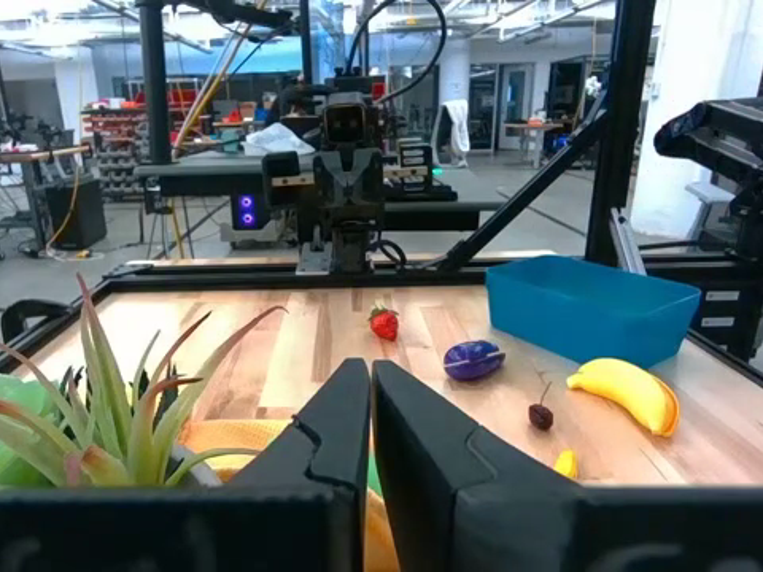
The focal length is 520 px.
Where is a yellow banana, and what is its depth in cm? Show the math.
Location: (609, 378)
Opposite edges: (621, 404), (640, 369)
Size in pixels = √((640 - 621)² + (404 - 369)²) = 40 px
Actual size ≈ 3.6 cm
Distance from the camera = focal length · actual size / size in pixels = 520 · 3.6 / 40 = 46.8 cm
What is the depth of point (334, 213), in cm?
73.3
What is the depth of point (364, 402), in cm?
8.3
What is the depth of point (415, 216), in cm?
118.2
